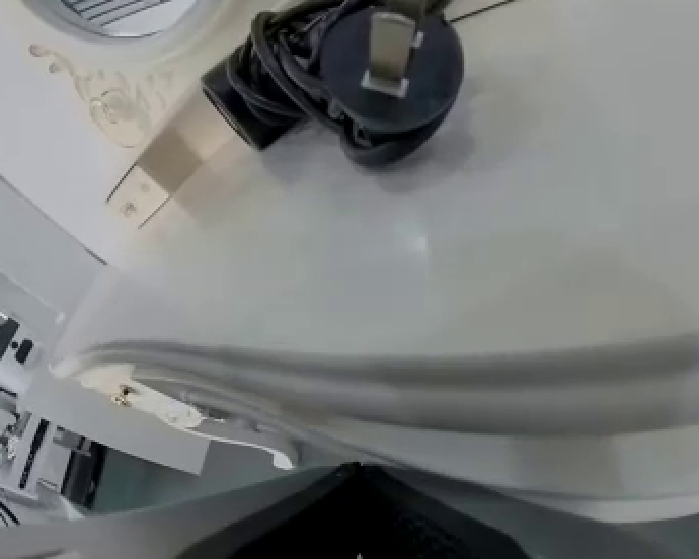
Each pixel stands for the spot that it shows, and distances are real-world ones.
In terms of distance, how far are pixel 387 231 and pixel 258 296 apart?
0.047 meters

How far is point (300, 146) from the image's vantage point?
0.572 ft

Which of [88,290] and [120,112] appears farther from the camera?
[88,290]

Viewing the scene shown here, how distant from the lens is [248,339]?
0.282ft

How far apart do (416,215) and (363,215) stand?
0.060 feet

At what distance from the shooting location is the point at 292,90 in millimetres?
126

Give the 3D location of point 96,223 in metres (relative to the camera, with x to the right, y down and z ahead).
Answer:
(-0.822, -0.205, 0.858)

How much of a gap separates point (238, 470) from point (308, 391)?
3.845 feet

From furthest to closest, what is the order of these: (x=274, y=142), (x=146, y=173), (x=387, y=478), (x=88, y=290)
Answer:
(x=88, y=290)
(x=146, y=173)
(x=274, y=142)
(x=387, y=478)

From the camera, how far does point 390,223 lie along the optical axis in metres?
0.080

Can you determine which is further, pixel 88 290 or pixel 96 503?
pixel 96 503

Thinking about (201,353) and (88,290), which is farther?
(88,290)

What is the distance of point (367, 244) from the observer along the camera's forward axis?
3.16 inches

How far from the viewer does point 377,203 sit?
9.0 centimetres

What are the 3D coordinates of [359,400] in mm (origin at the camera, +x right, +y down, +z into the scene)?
(2, 25, 60)

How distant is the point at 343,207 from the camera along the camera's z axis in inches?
3.92

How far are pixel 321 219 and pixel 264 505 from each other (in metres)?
0.088

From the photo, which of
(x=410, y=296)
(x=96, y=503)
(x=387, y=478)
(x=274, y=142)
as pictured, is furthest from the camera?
(x=96, y=503)

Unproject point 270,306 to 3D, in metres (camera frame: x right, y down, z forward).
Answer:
(-0.023, 0.008, 0.089)

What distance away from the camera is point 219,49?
15.35 inches

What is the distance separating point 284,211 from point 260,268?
3.0cm

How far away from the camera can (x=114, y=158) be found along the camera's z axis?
603 millimetres

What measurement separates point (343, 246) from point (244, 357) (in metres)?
0.042
